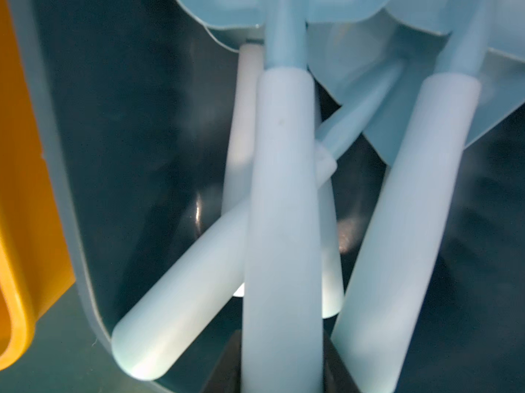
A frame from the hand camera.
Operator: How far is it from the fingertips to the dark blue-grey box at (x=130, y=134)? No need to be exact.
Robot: 9 cm
